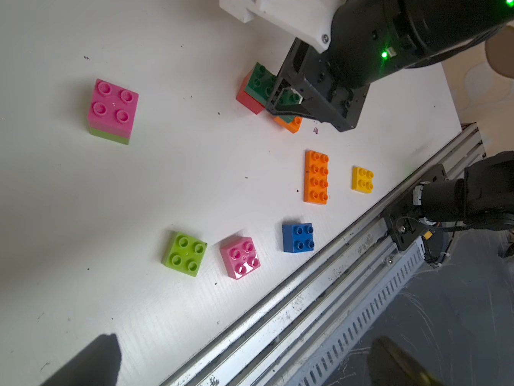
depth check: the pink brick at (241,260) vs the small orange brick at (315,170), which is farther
small orange brick
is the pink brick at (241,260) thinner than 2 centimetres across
no
